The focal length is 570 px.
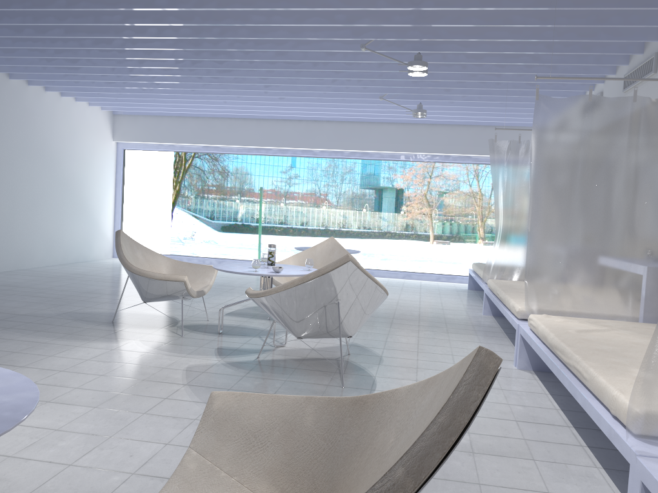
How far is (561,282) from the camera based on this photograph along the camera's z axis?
385cm

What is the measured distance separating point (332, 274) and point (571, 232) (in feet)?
5.69

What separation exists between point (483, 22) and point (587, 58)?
1457 millimetres

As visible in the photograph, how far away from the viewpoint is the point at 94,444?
7.56ft

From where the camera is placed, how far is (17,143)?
7466 millimetres

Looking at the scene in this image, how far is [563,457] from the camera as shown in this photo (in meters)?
2.44

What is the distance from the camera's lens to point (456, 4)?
3.97 metres

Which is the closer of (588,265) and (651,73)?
(588,265)

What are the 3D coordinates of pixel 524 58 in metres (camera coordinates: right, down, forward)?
(1.79, -1.72, 5.24)

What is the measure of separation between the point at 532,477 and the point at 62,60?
249 inches

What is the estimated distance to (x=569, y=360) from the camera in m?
2.68

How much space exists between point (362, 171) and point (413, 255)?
186cm

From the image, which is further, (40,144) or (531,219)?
(40,144)

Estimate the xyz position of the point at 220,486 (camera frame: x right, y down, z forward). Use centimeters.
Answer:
(-26, 58, 138)

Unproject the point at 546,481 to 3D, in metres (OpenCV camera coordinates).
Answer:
(0.84, 0.91, 2.20)

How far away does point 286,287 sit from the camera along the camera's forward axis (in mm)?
3291

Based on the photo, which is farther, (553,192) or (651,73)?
(651,73)

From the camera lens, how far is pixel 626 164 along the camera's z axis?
12.3ft

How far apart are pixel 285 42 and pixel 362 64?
0.94 metres

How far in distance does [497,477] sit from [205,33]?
14.0 ft

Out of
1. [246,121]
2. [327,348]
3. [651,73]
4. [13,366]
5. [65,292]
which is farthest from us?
[246,121]

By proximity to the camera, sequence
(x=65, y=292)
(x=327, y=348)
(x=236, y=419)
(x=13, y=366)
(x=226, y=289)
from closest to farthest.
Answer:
(x=236, y=419)
(x=13, y=366)
(x=327, y=348)
(x=65, y=292)
(x=226, y=289)

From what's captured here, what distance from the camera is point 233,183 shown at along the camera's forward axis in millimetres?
11256
